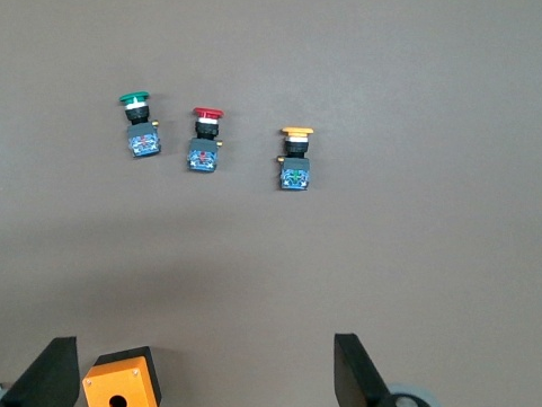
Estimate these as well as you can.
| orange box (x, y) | x=122, y=396 |
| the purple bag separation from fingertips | not found |
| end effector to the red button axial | 0.40 m |
